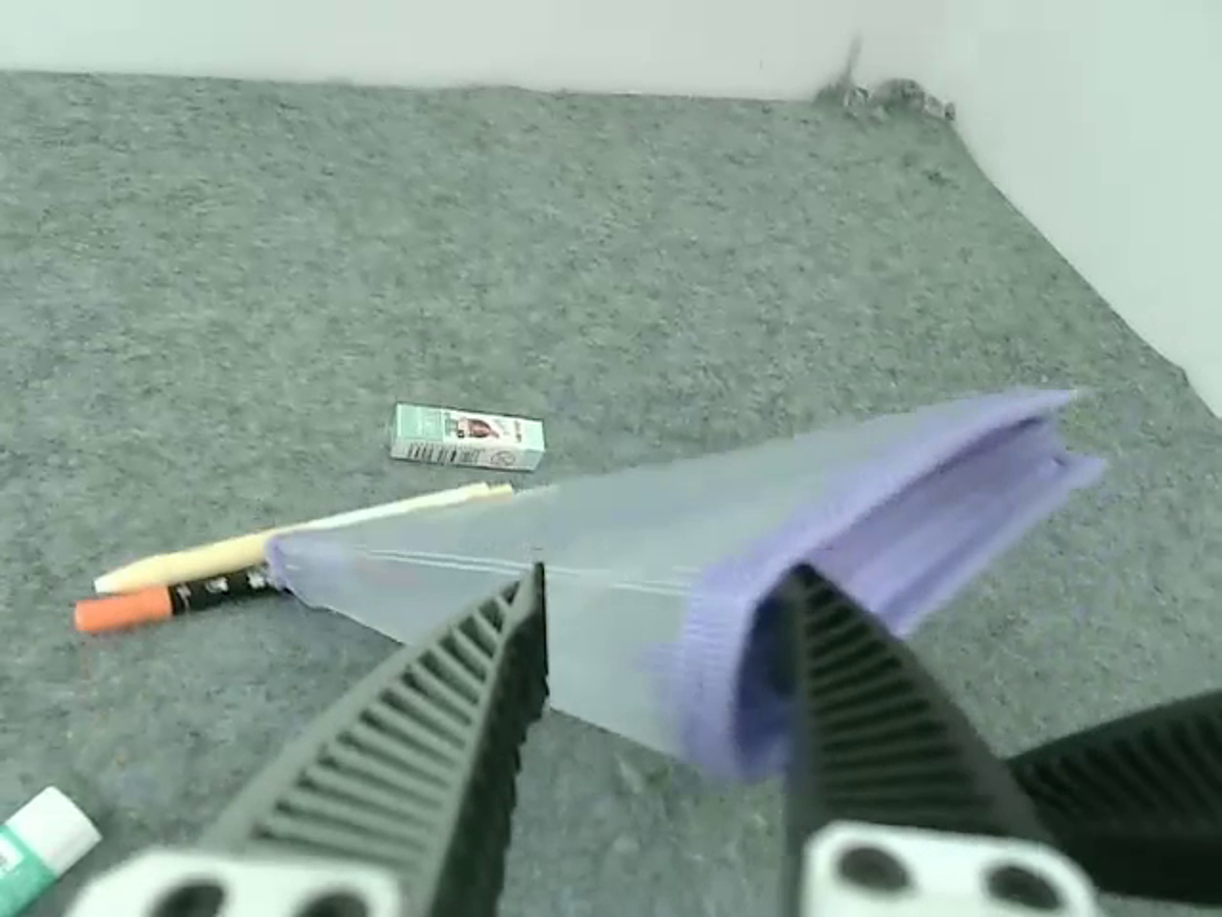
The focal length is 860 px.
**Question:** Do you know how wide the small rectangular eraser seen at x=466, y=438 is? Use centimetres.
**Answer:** 2.1

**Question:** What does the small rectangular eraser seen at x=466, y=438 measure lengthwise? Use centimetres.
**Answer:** 6.0

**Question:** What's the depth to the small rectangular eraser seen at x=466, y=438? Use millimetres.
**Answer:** 338

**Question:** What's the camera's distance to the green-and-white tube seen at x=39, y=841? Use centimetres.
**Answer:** 21.1

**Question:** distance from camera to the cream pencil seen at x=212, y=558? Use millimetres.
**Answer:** 284

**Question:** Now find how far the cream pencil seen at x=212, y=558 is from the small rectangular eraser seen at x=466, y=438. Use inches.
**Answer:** 4.0

